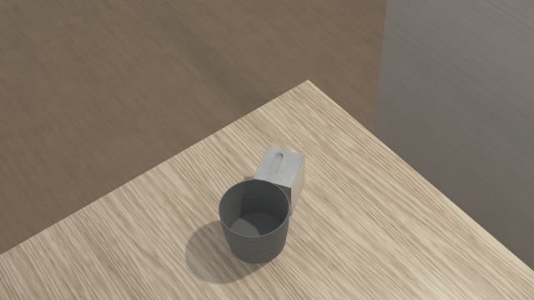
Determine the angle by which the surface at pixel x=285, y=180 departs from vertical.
about 90 deg
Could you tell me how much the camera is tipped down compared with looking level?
about 49 deg
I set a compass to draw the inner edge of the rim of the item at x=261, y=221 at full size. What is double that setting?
about 10.6 cm
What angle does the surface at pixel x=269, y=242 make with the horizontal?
about 86 deg
